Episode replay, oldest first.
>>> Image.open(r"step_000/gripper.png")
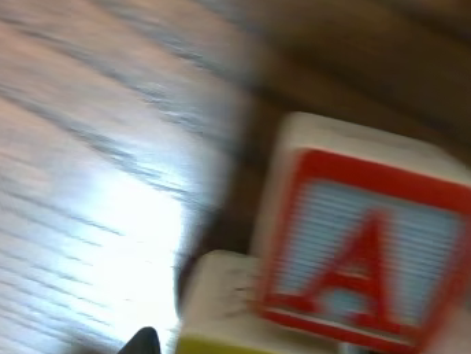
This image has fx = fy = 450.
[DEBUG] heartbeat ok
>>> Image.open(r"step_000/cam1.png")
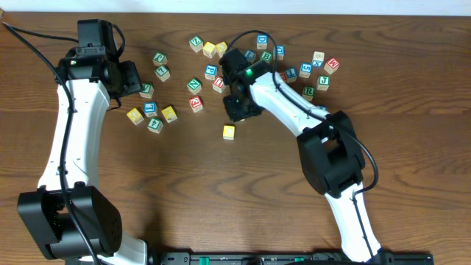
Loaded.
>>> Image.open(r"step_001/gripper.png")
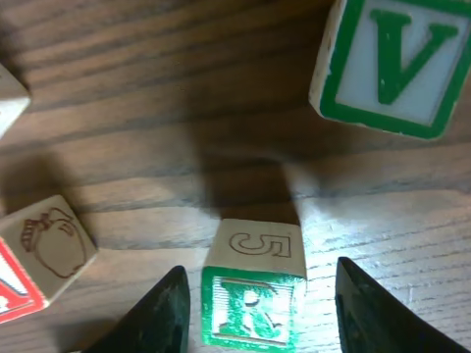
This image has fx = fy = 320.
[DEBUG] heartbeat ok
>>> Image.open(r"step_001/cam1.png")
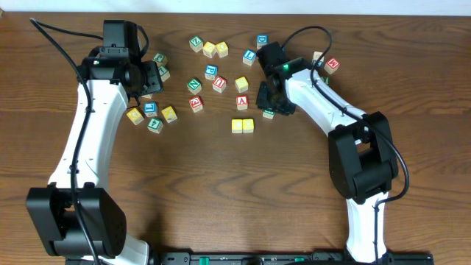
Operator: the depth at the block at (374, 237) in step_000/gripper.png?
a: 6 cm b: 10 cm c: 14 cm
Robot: a
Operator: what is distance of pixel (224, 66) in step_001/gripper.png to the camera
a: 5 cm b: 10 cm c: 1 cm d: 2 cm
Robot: b
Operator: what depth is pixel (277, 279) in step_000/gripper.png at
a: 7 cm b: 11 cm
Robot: a
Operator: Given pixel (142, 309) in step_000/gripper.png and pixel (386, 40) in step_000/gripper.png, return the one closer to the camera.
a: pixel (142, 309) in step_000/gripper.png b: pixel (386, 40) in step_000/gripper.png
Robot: b
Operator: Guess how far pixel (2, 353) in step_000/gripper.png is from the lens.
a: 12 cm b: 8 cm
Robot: a
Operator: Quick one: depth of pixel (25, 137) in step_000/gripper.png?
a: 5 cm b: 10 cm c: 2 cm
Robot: b
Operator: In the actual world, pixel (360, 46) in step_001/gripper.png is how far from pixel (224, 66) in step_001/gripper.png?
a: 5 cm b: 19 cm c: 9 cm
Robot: a
